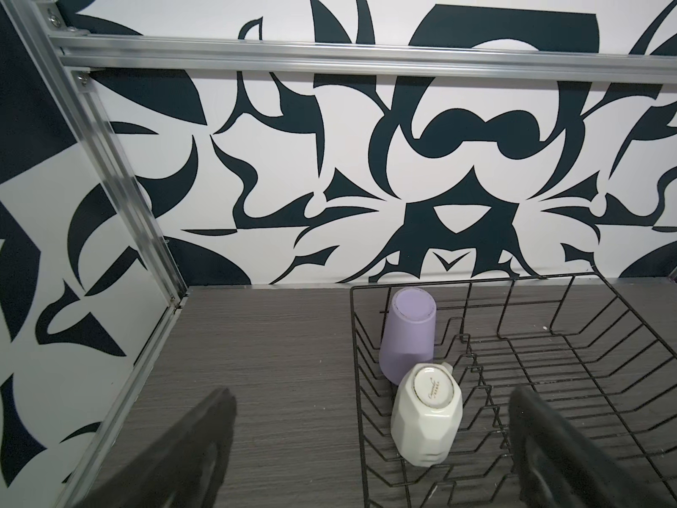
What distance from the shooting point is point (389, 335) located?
0.394 meters

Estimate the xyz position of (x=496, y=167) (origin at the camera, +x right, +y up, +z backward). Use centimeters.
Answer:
(29.3, 14.9, -49.3)

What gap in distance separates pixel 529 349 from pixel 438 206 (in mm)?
300

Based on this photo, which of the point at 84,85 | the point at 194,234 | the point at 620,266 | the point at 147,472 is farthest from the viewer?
the point at 620,266

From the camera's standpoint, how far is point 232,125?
0.453m

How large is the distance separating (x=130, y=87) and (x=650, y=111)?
82.2 cm

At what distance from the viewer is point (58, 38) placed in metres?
0.365

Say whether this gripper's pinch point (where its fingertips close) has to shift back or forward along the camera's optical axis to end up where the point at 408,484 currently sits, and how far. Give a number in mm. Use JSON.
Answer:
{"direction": "forward", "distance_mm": 245}

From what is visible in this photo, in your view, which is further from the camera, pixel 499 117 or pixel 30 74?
pixel 499 117

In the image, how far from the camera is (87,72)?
0.410 meters

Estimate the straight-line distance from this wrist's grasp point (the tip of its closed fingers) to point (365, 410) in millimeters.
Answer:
374

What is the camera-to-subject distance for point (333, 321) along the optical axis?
551 mm

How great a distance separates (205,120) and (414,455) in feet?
1.695

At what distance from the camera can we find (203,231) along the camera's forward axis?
1.871 feet

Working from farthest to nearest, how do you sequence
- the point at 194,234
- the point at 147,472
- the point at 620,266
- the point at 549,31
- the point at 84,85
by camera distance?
the point at 620,266 > the point at 194,234 > the point at 84,85 > the point at 549,31 > the point at 147,472

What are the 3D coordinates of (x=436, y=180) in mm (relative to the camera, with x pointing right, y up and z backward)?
(183, 129, -508)

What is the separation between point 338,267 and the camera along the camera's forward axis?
0.625 meters

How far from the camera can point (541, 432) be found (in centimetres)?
6.8

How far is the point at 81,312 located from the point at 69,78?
29.4cm

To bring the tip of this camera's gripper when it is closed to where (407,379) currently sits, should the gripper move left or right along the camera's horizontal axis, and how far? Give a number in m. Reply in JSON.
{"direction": "right", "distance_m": 0.069}

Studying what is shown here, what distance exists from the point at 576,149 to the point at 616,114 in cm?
7.1

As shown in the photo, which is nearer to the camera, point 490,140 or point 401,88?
point 401,88

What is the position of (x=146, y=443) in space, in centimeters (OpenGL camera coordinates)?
(-25.1, -23.3, -40.9)

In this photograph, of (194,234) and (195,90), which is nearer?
(195,90)

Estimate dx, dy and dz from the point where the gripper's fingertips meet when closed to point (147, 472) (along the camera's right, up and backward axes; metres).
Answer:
(-0.053, 0.000, 0.025)

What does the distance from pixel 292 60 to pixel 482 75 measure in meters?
0.264

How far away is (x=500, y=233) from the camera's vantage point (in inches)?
22.76
